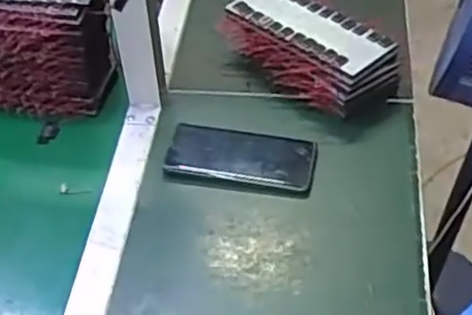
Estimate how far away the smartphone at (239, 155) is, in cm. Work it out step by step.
Opposite edges: (167, 149), (314, 171)
Actual size across the line of sight ≈ 16.6 cm
Apparent size = √((314 - 167)² + (171 - 149)²) = 149 px
Focal length ≈ 660 px
Distance from the camera = focal length × actual size / apparent size = 660 × 16.6 / 149 = 73.5 cm
